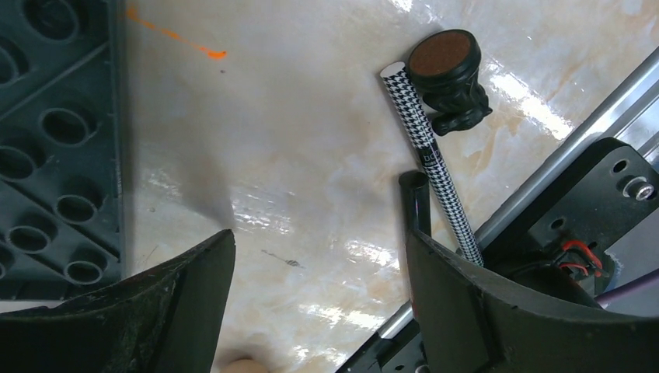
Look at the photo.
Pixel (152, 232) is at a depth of 14.5 centimetres.
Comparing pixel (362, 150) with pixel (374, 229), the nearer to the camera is pixel (362, 150).
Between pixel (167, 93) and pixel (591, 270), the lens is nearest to pixel (167, 93).
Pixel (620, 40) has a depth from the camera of 13.9 centimetres.
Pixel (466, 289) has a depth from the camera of 8.6 centimetres.
